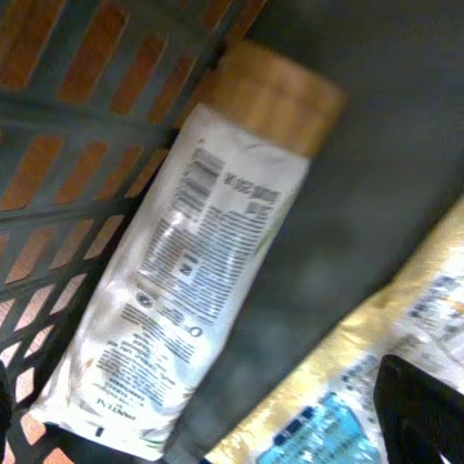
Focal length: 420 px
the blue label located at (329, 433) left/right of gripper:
right
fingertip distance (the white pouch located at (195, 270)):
70 millimetres
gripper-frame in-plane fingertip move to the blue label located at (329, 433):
right 61 millimetres and down 91 millimetres
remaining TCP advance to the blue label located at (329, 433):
58 millimetres
